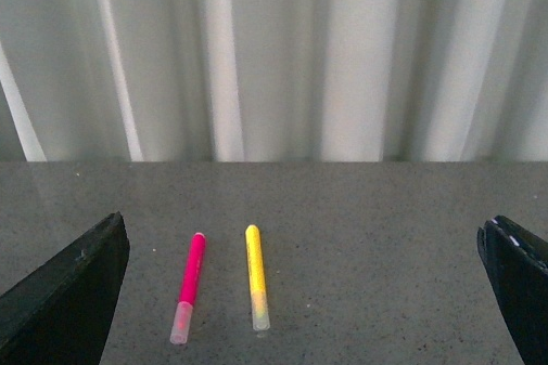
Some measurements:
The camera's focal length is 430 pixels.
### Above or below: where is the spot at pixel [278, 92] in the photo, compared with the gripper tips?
Above

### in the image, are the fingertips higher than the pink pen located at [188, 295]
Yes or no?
Yes

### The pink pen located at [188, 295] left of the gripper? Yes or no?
Yes

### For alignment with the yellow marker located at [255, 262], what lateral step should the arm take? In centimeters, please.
1.6 centimeters left

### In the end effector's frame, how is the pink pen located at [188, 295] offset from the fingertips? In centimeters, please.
8.2 centimeters left / 28.3 centimeters down / 21.1 centimeters forward

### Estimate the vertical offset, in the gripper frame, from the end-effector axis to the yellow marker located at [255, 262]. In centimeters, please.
28.1 centimeters down

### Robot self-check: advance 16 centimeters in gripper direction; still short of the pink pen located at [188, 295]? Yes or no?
Yes

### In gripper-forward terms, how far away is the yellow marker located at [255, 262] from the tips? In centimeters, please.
Approximately 25.2 centimeters

